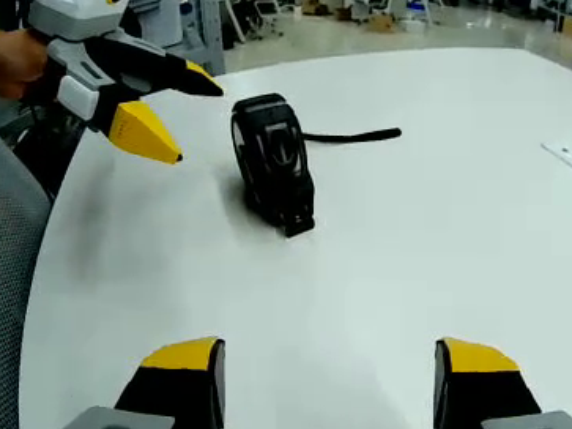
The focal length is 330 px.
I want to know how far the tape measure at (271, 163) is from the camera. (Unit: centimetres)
Approximately 23.6 cm.
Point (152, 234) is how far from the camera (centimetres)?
It's about 26.9 cm away.
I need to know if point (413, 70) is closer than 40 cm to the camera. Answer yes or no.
no
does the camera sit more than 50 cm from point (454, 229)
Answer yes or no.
no
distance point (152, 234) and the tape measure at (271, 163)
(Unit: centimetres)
Straight line: 12.2 cm.
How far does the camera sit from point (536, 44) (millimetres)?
It's 3066 mm away.
